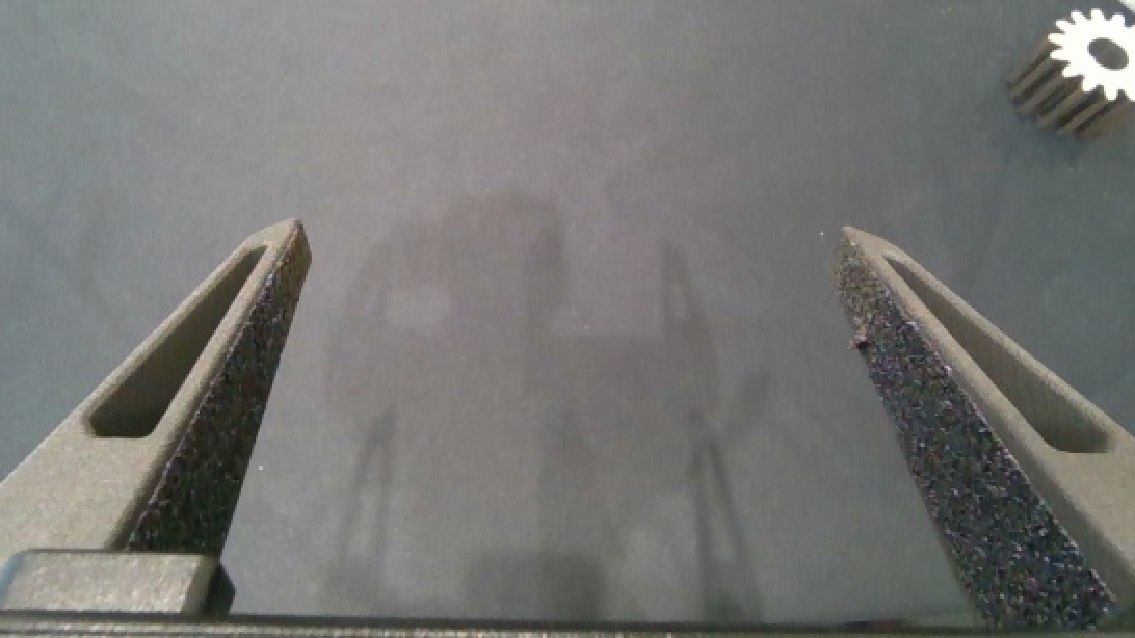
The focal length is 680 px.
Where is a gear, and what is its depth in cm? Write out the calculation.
Position in the image: (1098, 59)
Opposite edges: (1046, 39), (1121, 102)
Apparent size = √((1121 - 1046)² + (102 - 39)²) = 98 px
Physical size ≈ 3.5 cm
Depth = focal length × physical size / apparent size = 680 × 3.5 / 98 = 24.3 cm
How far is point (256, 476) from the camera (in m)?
0.223
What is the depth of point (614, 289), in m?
0.248
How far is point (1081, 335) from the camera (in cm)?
24.2
